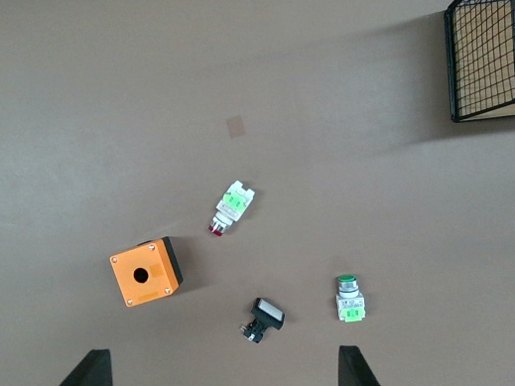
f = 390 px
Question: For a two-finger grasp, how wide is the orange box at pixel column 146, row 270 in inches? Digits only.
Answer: 3.5

